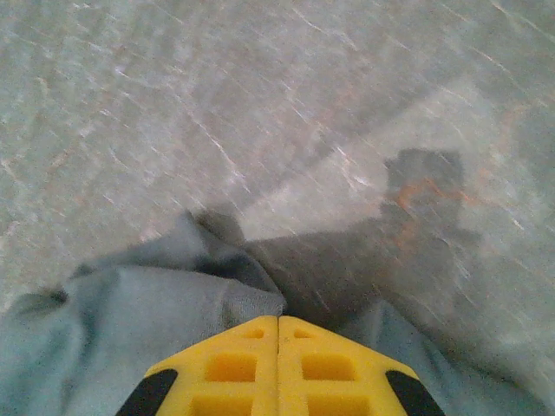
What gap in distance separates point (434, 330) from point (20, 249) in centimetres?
26.9

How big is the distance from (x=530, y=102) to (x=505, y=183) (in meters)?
0.030

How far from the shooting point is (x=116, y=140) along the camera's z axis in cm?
19.8

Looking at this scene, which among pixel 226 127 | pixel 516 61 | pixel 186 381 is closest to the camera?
pixel 186 381

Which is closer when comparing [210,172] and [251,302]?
[251,302]

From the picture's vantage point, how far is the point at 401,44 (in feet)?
0.451

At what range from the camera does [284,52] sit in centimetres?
15.6

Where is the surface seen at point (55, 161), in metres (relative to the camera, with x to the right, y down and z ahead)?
(-0.147, -0.028, 0.218)

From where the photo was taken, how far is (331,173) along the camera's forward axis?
0.152 m

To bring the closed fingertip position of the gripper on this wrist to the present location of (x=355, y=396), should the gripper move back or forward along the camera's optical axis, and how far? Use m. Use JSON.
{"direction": "back", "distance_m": 0.035}

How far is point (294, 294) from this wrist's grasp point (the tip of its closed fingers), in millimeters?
71

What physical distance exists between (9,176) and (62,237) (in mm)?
66

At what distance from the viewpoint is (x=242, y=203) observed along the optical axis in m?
0.170

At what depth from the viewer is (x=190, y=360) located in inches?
2.65

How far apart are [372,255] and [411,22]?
3.84 inches

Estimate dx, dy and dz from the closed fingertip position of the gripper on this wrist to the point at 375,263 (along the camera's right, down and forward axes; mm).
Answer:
(41, -9, 55)

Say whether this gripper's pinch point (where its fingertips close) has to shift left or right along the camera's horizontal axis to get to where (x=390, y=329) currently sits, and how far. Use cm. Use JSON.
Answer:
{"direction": "right", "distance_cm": 4.3}

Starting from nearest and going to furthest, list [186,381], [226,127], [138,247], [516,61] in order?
[186,381] < [516,61] < [226,127] < [138,247]

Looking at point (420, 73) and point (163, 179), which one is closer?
point (420, 73)

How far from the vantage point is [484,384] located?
0.126 m

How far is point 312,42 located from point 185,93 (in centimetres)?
7.1

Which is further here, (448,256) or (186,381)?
(448,256)

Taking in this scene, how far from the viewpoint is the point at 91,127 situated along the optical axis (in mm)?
204

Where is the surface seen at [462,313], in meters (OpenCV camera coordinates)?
(0.074, 0.044, 0.137)

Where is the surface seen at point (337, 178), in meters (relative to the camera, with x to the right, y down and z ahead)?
(0.025, -0.012, 0.152)

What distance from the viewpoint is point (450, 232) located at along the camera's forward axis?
136 mm
